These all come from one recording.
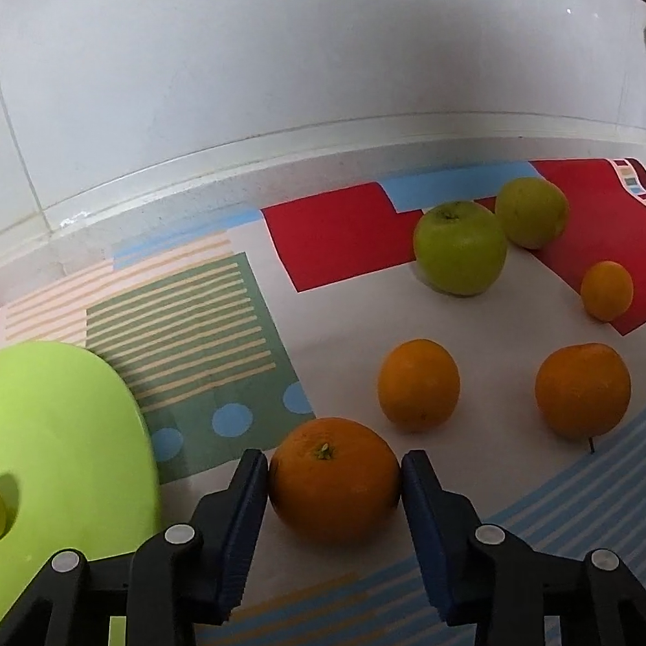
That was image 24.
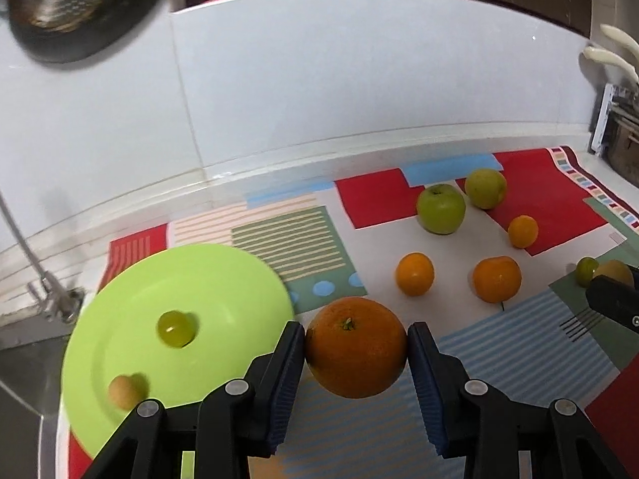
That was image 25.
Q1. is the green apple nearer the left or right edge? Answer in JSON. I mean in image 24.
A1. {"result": "right"}

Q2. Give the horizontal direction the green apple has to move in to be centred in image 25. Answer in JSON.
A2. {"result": "left"}

